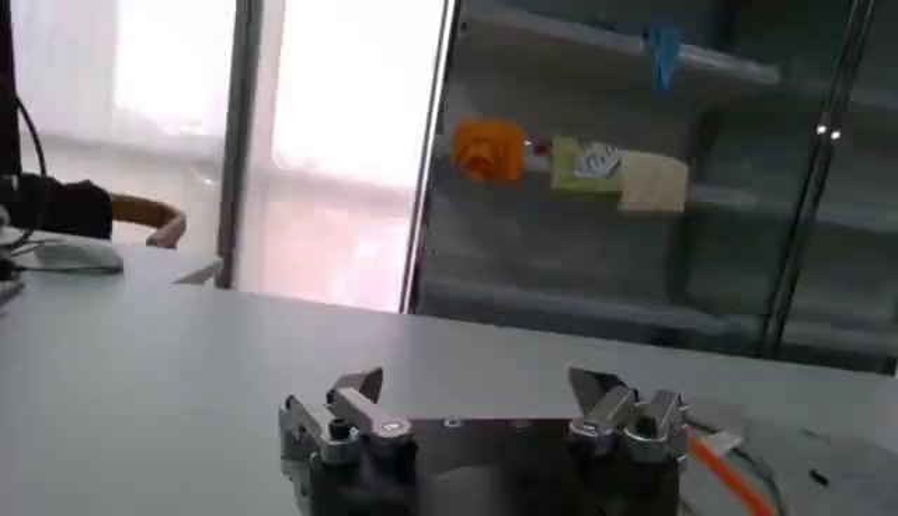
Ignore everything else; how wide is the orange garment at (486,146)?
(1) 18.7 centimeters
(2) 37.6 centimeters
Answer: 1
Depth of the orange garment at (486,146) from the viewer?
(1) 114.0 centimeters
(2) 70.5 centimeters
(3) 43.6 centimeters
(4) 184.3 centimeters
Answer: 1
